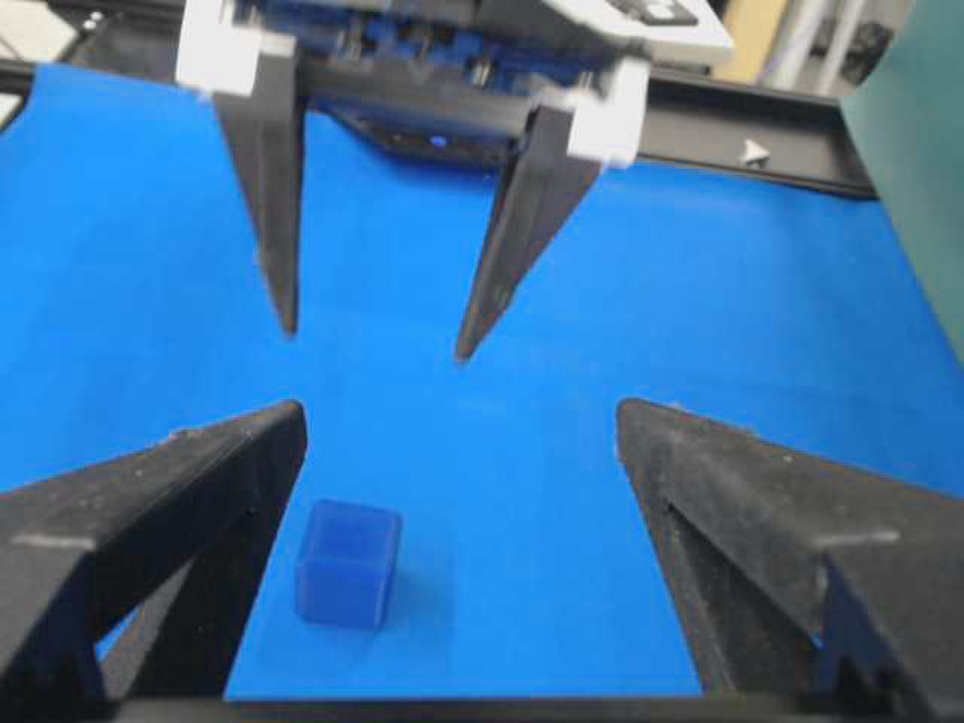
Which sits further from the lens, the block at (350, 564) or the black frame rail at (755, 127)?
black frame rail

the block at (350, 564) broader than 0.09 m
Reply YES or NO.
NO

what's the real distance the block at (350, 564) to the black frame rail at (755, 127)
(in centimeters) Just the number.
59.4

